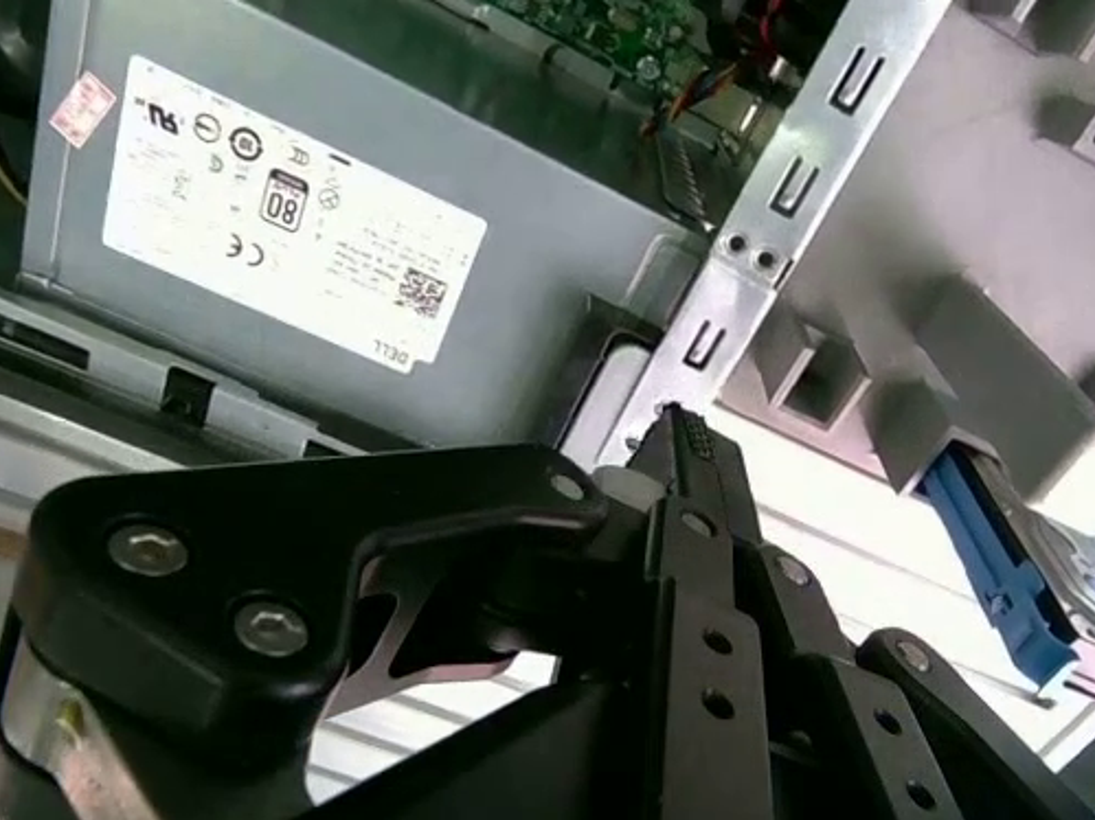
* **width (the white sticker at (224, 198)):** 41 mm
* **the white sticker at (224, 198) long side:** 77 mm
